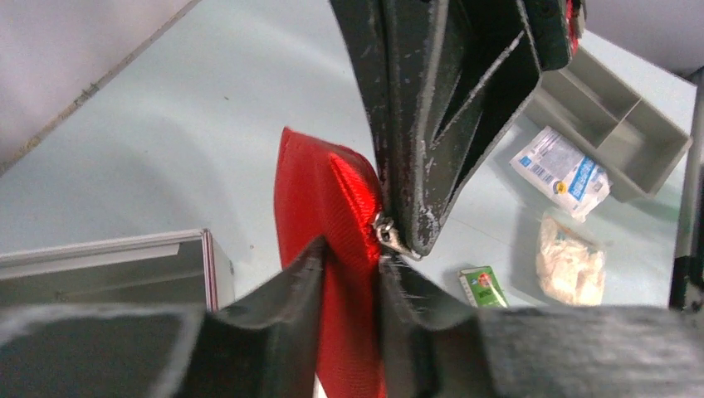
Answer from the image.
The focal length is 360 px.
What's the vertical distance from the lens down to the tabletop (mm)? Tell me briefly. The lens's height over the tabletop is 373 millimetres.
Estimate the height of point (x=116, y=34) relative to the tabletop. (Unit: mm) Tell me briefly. Measured up from the tabletop, point (x=116, y=34) is at 26 millimetres.
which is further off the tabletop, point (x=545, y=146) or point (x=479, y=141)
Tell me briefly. Of point (x=545, y=146) and point (x=479, y=141), point (x=479, y=141) is higher.
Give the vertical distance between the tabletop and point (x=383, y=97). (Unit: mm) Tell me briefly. Point (x=383, y=97) is 287 millimetres above the tabletop.
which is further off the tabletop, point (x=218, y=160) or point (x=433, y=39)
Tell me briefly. Of point (x=218, y=160) and point (x=433, y=39), point (x=433, y=39) is higher.
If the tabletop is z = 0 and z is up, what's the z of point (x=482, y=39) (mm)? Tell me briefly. Relative to the tabletop, the height of point (x=482, y=39) is 289 millimetres.
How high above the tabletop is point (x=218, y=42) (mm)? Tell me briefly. Measured up from the tabletop, point (x=218, y=42) is at 0 millimetres.
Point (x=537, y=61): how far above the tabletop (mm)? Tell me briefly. Point (x=537, y=61) is 288 millimetres above the tabletop.
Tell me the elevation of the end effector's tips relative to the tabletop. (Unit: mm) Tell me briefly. To bring its tips level with the tabletop, the hand must descend 229 millimetres.
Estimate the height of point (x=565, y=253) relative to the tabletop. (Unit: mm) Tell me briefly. Relative to the tabletop, the height of point (x=565, y=253) is 17 millimetres.
